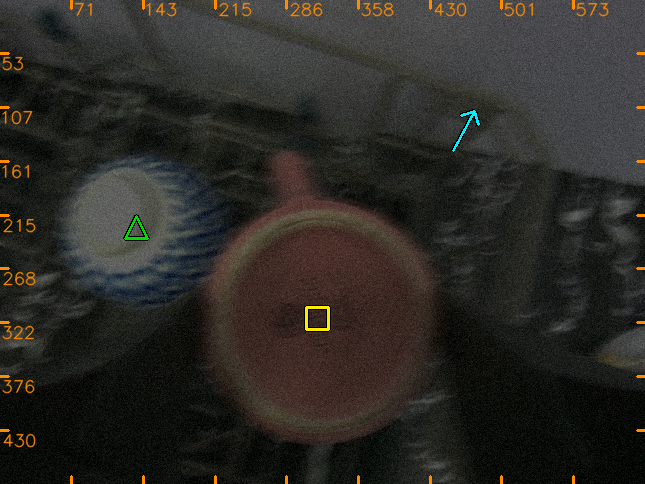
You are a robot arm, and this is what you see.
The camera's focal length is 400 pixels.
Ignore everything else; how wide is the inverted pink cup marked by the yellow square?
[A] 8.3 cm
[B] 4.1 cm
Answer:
[A]
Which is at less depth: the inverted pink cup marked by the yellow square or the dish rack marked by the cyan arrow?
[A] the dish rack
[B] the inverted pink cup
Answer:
[B]
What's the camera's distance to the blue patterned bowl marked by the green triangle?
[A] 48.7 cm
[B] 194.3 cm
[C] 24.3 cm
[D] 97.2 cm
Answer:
[C]
